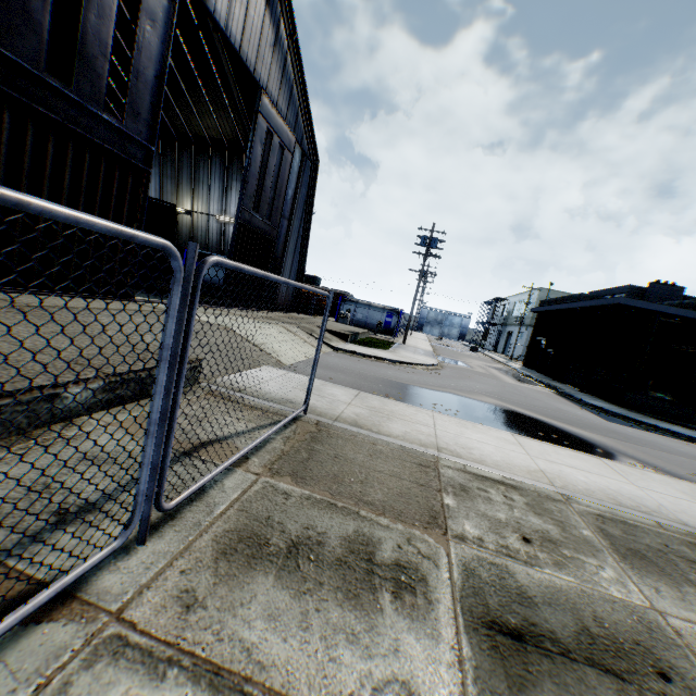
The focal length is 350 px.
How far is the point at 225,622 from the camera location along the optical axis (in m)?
2.13

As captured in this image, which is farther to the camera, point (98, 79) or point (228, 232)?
point (228, 232)

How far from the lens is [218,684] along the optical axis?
70.9 inches

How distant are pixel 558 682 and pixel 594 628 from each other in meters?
0.81

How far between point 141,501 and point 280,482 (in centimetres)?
162

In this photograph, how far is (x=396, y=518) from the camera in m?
3.66

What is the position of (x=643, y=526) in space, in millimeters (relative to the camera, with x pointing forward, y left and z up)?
(4836, -4103, -2486)

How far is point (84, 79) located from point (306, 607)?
12.7 meters

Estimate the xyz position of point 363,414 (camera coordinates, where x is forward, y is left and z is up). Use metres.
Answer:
(6.97, -0.32, -1.34)

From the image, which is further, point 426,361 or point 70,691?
point 426,361

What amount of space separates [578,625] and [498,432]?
5.53 metres

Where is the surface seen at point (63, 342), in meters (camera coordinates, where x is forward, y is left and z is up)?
(5.41, 4.42, 0.09)

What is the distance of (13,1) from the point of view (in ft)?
24.0

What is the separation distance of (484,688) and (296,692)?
3.76 ft

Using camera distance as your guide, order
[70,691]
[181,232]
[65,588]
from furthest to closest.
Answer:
[181,232] > [65,588] > [70,691]

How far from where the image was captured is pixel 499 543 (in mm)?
3646

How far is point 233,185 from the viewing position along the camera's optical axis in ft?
87.1

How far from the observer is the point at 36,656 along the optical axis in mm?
1741

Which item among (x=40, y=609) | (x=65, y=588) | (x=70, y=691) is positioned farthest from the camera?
(x=65, y=588)

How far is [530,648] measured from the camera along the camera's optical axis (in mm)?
2453

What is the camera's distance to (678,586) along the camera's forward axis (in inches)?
142

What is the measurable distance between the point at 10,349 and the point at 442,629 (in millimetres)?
5800
